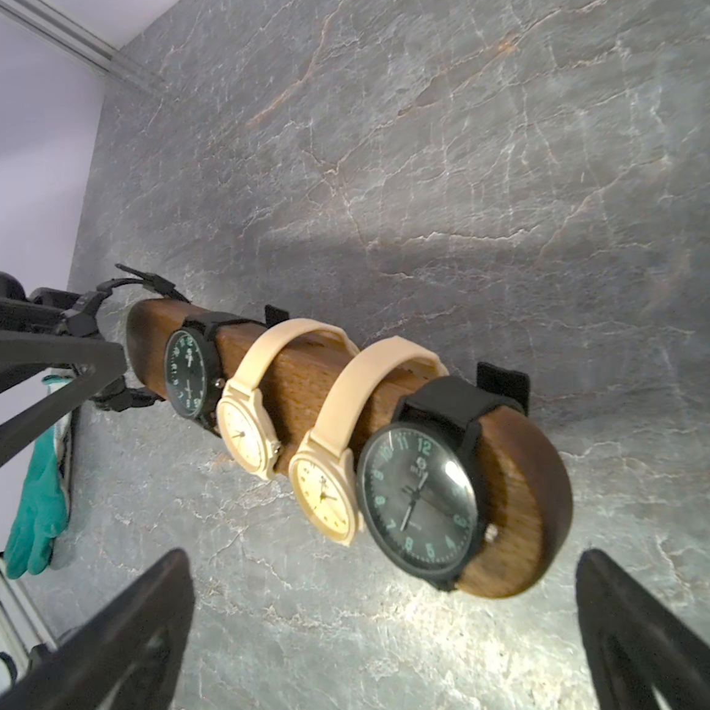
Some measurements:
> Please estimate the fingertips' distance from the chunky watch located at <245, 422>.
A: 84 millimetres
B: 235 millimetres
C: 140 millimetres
A
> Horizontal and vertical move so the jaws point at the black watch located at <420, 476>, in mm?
10 millimetres to the right, then 9 millimetres up
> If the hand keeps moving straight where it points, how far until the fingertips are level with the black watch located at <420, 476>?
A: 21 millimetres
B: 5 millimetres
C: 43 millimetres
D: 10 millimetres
A
